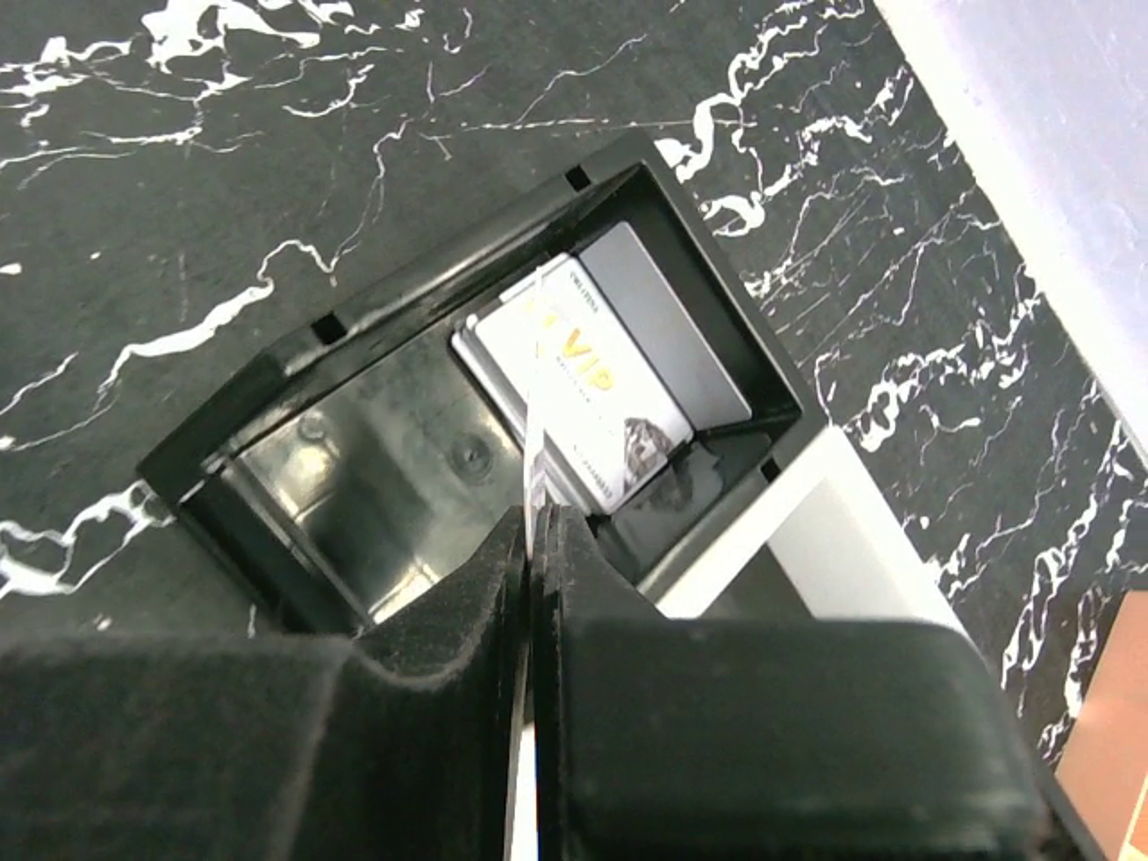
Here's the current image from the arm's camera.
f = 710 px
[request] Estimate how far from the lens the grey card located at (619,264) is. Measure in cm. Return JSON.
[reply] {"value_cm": 25.9}
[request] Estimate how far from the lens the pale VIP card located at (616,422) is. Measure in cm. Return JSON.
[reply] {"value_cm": 27.6}
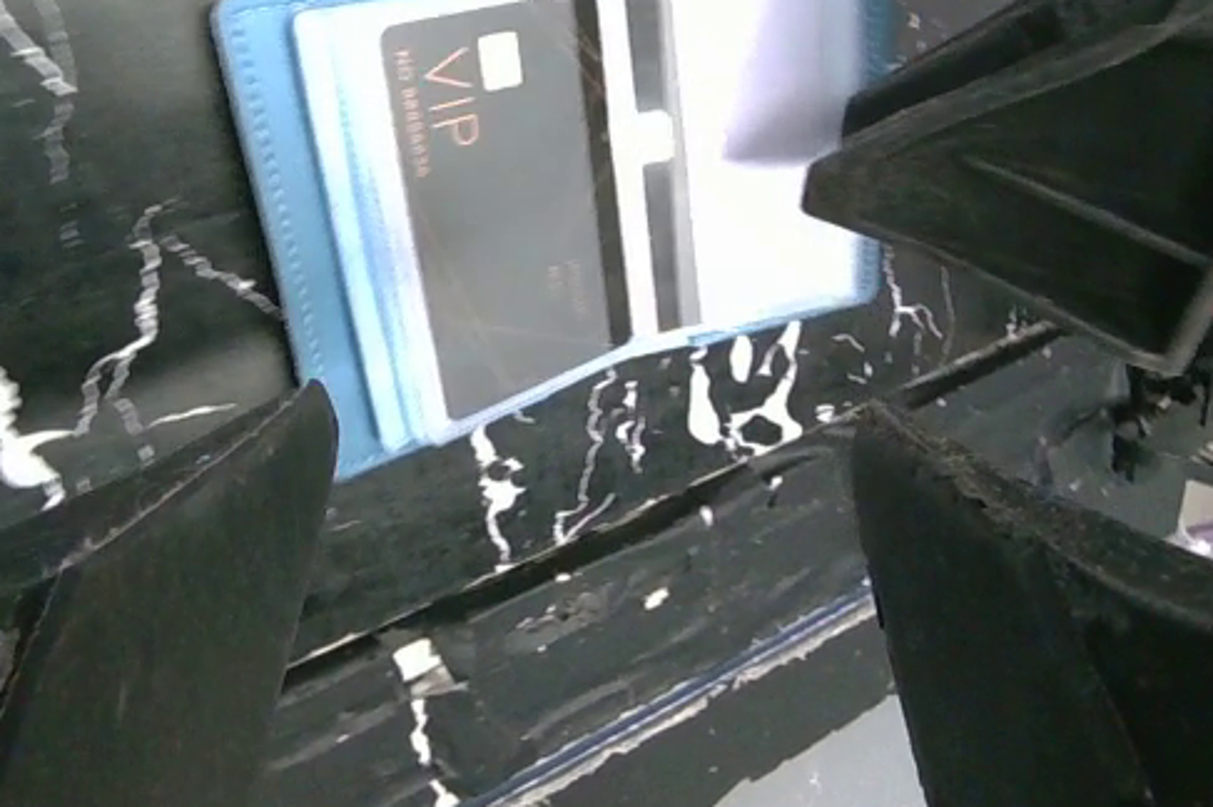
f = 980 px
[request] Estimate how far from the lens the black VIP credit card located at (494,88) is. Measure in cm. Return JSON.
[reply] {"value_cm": 20.7}
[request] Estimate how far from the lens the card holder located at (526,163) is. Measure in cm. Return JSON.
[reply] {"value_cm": 21.4}
